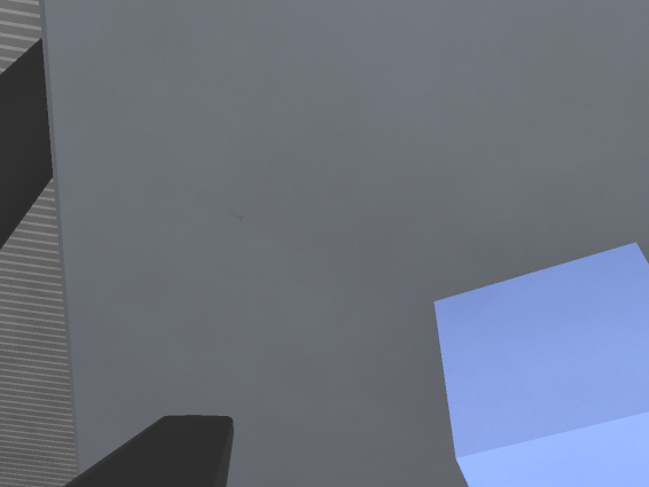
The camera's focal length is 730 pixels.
* **point 447,68 depth:** 17.6 cm
* **point 130,422 depth:** 24.9 cm
* **the cube located at 587,421 depth:** 16.0 cm
* **point 454,76 depth:** 17.7 cm
* **point 108,81 depth:** 18.2 cm
* **point 576,377 depth:** 17.1 cm
* **camera-to-point 335,432 distance:** 24.9 cm
